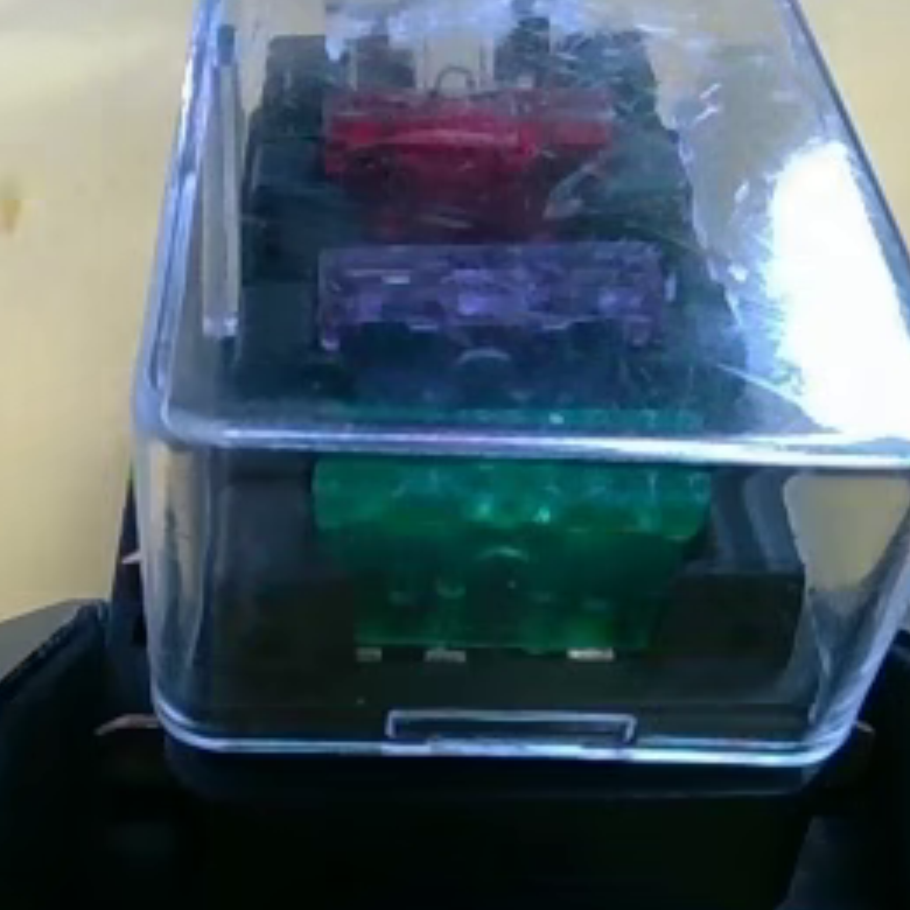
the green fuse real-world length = 18 mm
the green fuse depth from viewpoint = 71 mm
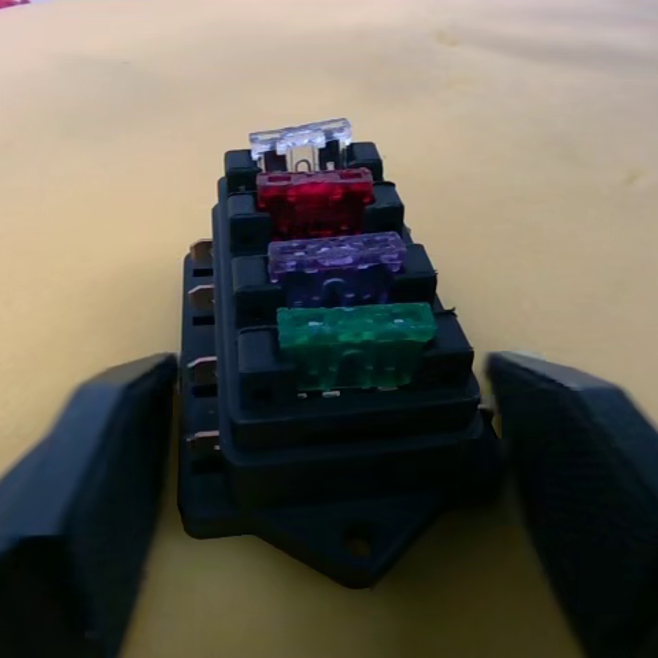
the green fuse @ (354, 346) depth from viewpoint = 73 mm
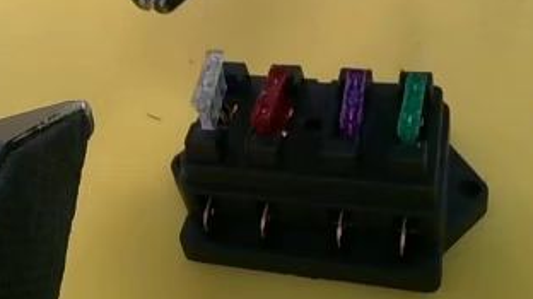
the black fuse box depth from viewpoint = 157 mm
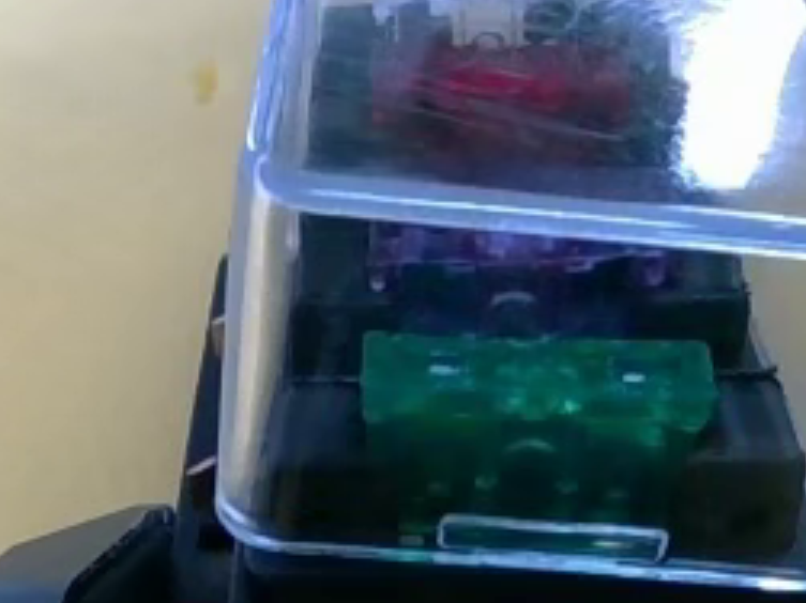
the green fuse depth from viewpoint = 76 mm
